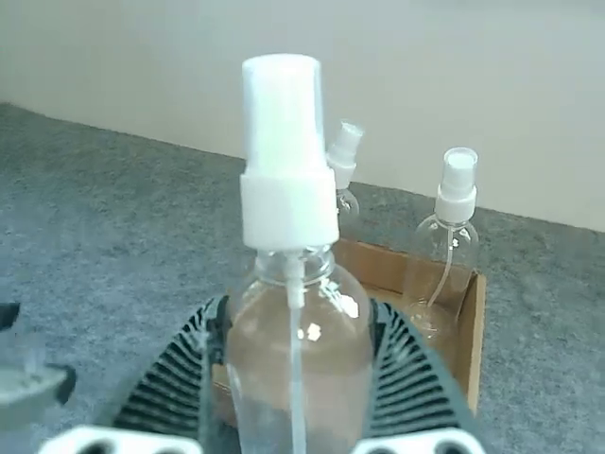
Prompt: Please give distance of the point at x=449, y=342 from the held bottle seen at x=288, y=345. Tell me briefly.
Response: Estimated: 23.5 cm.

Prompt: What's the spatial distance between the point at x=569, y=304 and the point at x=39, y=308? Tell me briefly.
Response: Around 41.4 cm.

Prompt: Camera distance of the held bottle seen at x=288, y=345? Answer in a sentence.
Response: It's roughly 10.3 cm from the lens.

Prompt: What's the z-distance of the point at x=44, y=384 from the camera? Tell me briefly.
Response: Approximately 14.0 cm.

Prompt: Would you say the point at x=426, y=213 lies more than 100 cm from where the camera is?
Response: no

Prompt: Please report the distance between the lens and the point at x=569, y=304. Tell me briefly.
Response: Depth: 34.3 cm.

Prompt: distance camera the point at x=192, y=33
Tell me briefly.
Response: Estimated at 46.2 cm.

